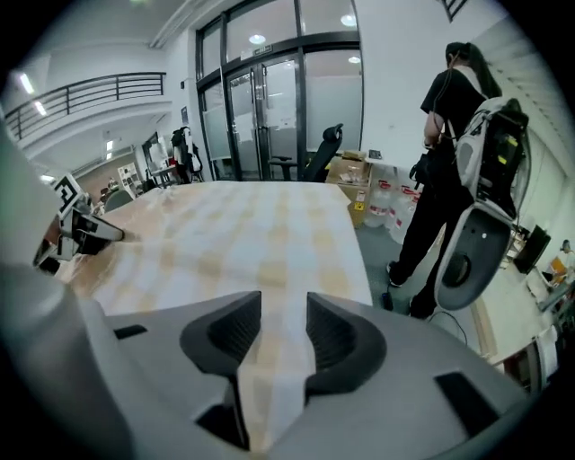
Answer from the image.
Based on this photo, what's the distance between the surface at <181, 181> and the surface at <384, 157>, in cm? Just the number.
424.3

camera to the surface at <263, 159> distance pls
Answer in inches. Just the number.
100.5

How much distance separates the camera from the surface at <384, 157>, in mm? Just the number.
1462

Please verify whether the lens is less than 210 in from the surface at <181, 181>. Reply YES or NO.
YES.

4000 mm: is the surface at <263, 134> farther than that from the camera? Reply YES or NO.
NO.

